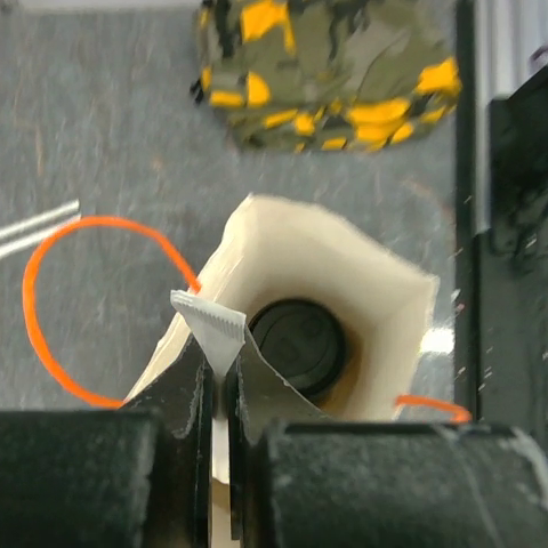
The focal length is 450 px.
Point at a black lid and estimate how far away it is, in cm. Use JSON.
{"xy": [298, 336], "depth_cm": 37.3}
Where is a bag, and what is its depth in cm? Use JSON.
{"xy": [304, 74], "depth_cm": 54.7}
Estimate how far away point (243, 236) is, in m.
0.28
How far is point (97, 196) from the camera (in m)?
0.59
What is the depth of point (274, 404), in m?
0.08
